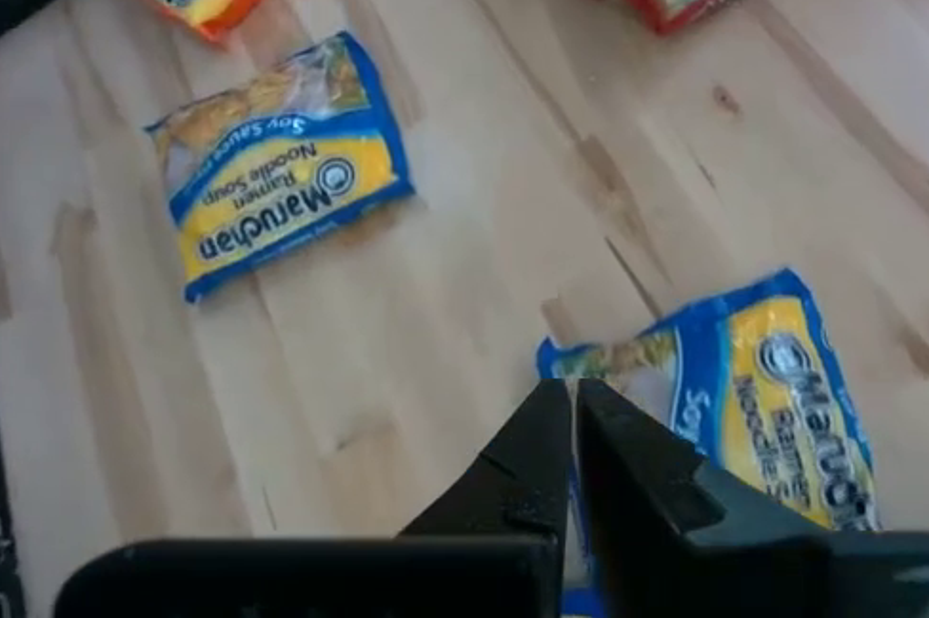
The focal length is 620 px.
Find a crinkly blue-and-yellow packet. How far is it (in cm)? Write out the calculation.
Location: (284, 160)
Edges: (172, 213), (386, 106)
Size in pixels = √((386 − 172)² + (213 − 106)²) = 239 px
Actual size ≈ 13.0 cm
Depth = focal length × actual size ÷ size in pixels = 620 × 13.0 ÷ 239 = 33.7 cm
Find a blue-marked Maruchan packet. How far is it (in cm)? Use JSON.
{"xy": [728, 369], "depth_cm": 24.2}
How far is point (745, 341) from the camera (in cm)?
24.7
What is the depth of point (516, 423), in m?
0.09
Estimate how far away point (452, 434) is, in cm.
28.9
